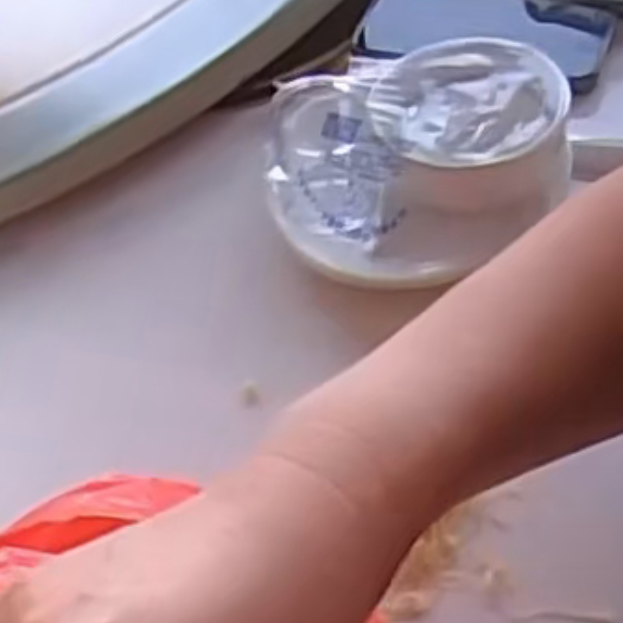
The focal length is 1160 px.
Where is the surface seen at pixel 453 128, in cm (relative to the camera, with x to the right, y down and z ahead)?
(6.7, -8.6, 53.7)

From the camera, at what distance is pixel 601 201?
0.378 meters

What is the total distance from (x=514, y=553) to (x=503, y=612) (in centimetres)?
2.2

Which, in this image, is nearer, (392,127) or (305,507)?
(305,507)

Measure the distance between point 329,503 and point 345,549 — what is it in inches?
0.46

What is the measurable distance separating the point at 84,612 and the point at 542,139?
34.0 centimetres

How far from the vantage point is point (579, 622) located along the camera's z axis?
436 mm

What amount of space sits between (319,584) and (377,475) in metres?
0.032

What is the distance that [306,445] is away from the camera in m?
0.294

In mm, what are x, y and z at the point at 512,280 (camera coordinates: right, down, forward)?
(62, -9, 354)

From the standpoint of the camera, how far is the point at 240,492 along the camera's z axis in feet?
0.943

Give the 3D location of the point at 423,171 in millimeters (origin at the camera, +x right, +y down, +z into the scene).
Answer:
(52, -65, 529)

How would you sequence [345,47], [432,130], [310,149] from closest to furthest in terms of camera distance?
[432,130], [310,149], [345,47]

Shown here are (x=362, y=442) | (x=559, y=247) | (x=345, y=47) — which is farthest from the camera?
(x=345, y=47)

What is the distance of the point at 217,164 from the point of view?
2.228ft

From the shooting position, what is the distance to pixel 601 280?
0.353 meters

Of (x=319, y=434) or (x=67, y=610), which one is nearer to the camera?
(x=67, y=610)

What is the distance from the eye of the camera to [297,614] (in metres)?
0.260

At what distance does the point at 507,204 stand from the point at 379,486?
11.53 inches

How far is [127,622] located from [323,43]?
50.4 cm

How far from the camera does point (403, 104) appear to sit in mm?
556

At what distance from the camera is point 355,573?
27.2 cm
